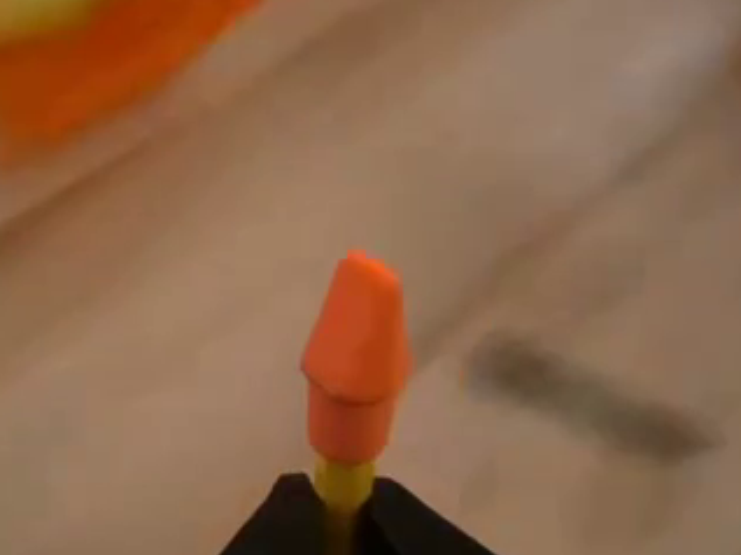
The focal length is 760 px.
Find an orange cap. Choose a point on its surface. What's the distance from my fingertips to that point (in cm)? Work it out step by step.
Where the fingertips would meet: pixel (347, 518), depth ≈ 11.0 cm
Orange cap: pixel (357, 357), depth ≈ 8.7 cm
Forward = object depth - fingertip depth = 8.7 - 11.0 = -2.3 cm
Right of the fingertips ≈ -0.1 cm
Down from the fingertips ≈ -2.2 cm
Distance = √(forward² + right² + down²) = √((-2.3)² + (-0.1)² + (-2.2)²) = 3.2 cm
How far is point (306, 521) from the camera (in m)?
0.088
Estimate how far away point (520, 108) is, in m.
0.437
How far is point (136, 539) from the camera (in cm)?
27.6
